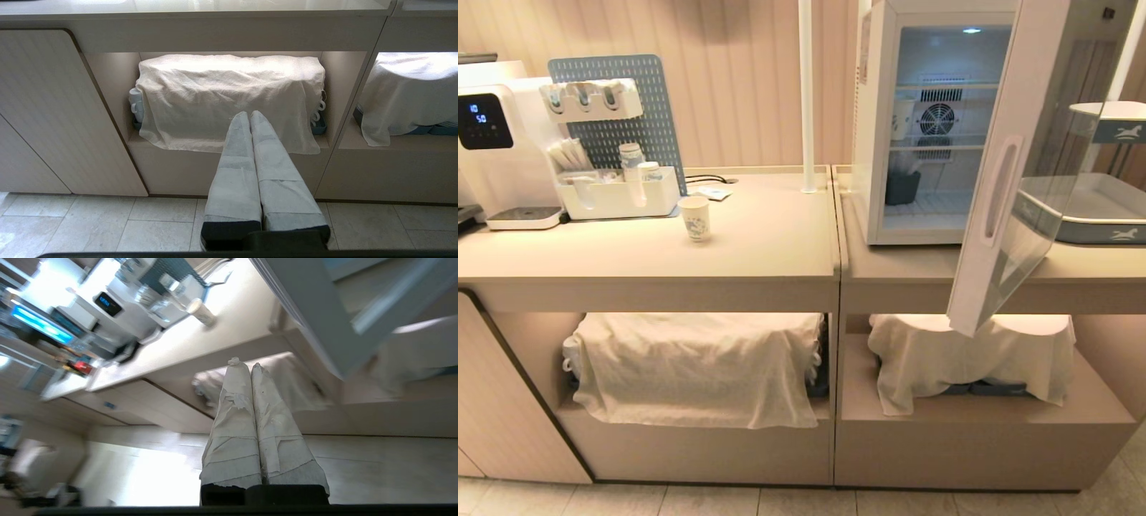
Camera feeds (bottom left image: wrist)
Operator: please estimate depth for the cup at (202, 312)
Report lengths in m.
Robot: About 0.882 m
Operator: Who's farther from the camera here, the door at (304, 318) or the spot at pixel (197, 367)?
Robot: The spot at pixel (197, 367)
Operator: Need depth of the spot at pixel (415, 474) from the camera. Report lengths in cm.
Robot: About 101.4 cm
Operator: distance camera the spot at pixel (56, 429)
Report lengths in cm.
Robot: About 316.6 cm
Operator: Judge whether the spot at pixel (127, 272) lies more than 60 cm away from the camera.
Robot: Yep
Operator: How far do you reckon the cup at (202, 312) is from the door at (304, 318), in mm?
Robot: About 619 mm
